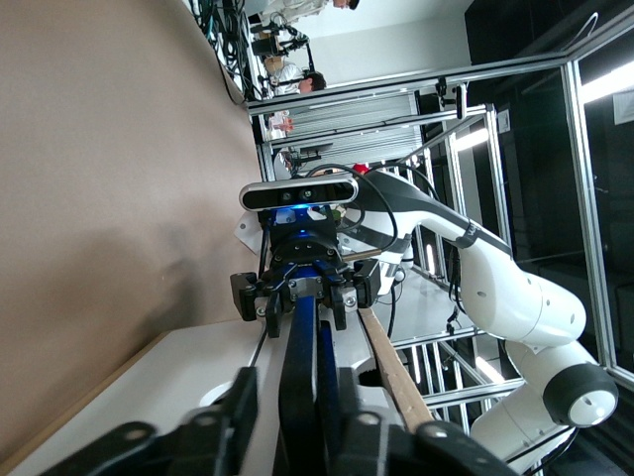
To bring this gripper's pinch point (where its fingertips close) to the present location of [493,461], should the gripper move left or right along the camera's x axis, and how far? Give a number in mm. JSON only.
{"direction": "right", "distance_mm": 54}

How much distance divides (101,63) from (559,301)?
25.50 inches

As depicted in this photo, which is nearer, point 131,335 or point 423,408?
point 423,408

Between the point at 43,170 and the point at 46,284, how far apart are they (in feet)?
0.26

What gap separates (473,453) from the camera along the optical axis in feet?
0.32

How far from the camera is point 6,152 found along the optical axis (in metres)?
0.23

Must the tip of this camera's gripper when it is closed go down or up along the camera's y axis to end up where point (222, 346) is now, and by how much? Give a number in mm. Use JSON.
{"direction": "down", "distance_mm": 25}

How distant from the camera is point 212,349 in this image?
31.7 centimetres

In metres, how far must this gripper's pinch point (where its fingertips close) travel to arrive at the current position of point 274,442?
0.02

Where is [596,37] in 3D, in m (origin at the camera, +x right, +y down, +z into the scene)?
(0.899, -0.666, 1.240)

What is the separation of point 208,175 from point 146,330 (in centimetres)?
37.6

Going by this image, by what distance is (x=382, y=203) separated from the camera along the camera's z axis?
494 mm

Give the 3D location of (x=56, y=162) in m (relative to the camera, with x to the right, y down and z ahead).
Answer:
(-0.188, -0.057, 0.272)

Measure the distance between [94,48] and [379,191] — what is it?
331mm

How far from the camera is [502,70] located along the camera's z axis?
137.5cm

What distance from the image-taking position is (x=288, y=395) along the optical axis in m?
0.13

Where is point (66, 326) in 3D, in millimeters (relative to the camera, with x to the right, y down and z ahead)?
(-169, 56, 254)

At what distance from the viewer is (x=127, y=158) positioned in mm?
381

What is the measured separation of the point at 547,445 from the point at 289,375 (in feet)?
2.18

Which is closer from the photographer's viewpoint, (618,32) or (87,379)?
(87,379)

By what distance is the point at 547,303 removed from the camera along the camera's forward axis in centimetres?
54.9

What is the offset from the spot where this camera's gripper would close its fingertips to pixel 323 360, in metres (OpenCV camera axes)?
(0.012, -0.009, 0.009)

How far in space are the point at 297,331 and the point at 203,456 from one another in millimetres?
83

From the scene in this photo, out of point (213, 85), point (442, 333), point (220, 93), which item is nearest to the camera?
point (213, 85)

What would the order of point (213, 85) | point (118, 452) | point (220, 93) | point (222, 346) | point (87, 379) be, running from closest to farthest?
point (118, 452), point (87, 379), point (222, 346), point (213, 85), point (220, 93)

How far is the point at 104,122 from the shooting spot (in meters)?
0.35

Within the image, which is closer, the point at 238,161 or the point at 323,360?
the point at 323,360
